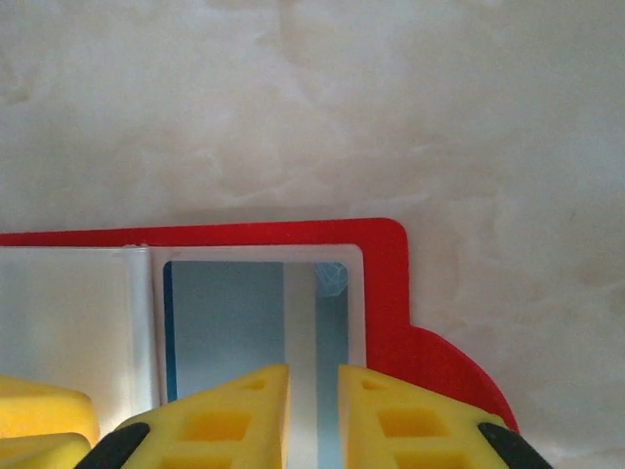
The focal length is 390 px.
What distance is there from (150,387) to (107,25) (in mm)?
115

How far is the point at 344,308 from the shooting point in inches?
4.05

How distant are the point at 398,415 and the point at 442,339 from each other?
36 millimetres

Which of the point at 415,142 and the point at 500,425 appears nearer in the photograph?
the point at 500,425

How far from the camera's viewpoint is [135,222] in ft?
0.41

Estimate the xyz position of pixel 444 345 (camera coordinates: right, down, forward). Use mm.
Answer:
(34, 27, 99)

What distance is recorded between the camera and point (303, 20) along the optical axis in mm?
106

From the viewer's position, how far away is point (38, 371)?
0.12 meters

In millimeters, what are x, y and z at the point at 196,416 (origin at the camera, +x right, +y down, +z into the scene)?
(-21, 32, 69)

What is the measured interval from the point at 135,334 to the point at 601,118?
5.33 inches

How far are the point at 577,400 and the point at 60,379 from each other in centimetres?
14.9

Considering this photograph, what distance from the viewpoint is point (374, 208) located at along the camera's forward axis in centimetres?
10.4

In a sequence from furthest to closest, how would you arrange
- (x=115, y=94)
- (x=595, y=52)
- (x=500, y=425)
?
(x=115, y=94) > (x=595, y=52) > (x=500, y=425)

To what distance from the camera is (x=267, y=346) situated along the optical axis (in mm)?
107

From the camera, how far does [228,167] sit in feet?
0.38

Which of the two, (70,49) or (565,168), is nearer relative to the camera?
(565,168)

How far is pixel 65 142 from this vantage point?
0.428ft

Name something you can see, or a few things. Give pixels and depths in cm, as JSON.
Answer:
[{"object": "holder", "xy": [391, 283], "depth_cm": 10.1}]
